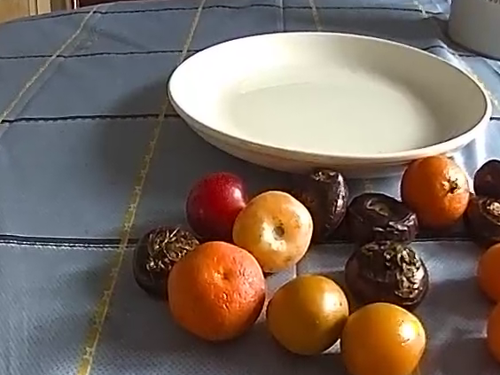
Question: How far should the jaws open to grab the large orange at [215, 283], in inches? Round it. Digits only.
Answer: 2

